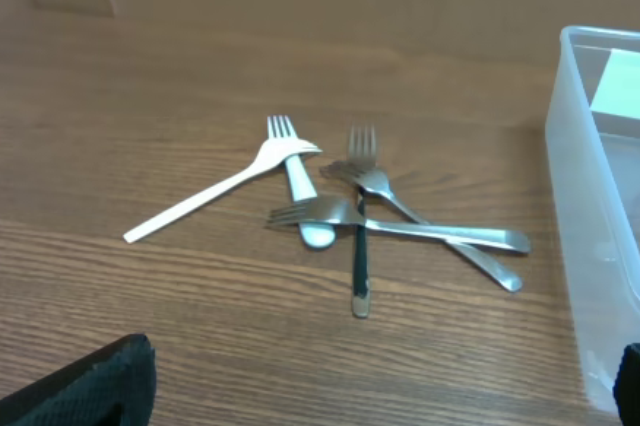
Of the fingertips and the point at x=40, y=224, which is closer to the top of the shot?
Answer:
the point at x=40, y=224
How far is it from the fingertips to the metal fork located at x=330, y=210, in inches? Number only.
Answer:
9.4
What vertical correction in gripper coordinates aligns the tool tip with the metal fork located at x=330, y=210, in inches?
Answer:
down: 3.4
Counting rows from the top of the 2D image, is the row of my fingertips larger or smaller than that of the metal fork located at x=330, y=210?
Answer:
larger
